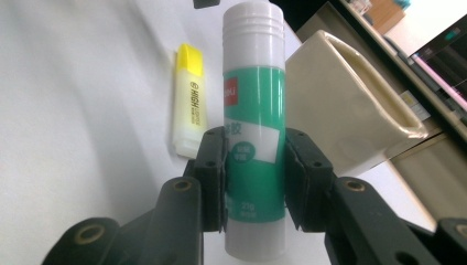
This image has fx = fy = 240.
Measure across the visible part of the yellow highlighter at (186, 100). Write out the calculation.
Real size ≈ 2.4 cm
Edge pixels: (174, 100), (204, 100)
Apparent size = 204 − 174 = 30 px
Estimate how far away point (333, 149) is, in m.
0.129
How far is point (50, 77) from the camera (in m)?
0.145
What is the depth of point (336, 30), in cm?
144.2
